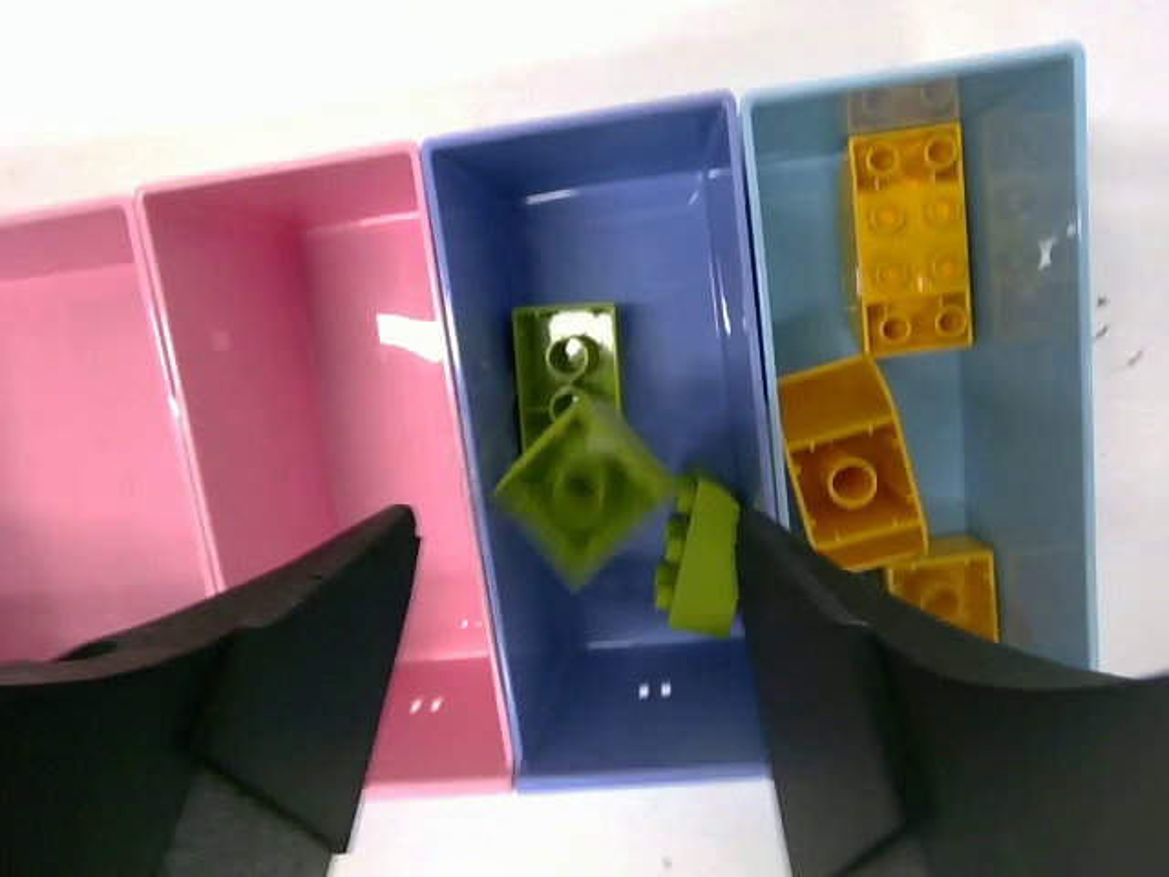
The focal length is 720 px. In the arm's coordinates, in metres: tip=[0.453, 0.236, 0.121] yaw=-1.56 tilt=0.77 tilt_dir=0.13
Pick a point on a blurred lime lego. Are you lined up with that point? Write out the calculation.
Blurred lime lego: pixel (583, 485)
Spot straight below the gripper: (601, 483)
Offset right in the image ≈ -0.005 m
Offset up in the image ≈ -0.001 m
Image right, in the arm's axes = (cos(yaw), sin(yaw)) = (cos(-1.56), sin(-1.56)) = (0.011, -1.000)
Image up, in the arm's axes = (-sin(yaw), cos(yaw)) = (1.000, 0.011)
Move = offset right × image right + offset up × image up = -0.005 × (0.011, -1.000) + (-0.001) × (1.000, 0.011) = (-0.001, 0.005) m
New position = tip + move = (0.453, 0.236) + (-0.001, 0.005) = (0.452, 0.241) m
Length of the move = √((-0.001)² + 0.005²) = 0.005 m
Lined up (within 0.02 m)? 0.005 < 0.02, so yes
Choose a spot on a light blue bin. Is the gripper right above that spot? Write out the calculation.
Light blue bin: pixel (1051, 366)
Spot straight below the gripper: (601, 483)
Offset right in the image ≈ 0.113 m
Offset up in the image ≈ 0.032 m
Image right, in the arm's axes = (cos(yaw), sin(yaw)) = (cos(-1.56), sin(-1.56)) = (0.011, -1.000)
Image up, in the arm's axes = (-sin(yaw), cos(yaw)) = (1.000, 0.011)
Move = offset right × image right + offset up × image up = 0.113 × (0.011, -1.000) + 0.032 × (1.000, 0.011) = (0.033, -0.113) m
New position = tip + move = (0.453, 0.236) + (0.033, -0.113) = (0.486, 0.123) m
Length of the move = √(0.033² + (-0.113)²) = 0.118 m
Lined up (within 0.02 m)? 0.118 ≥ 0.02, so no
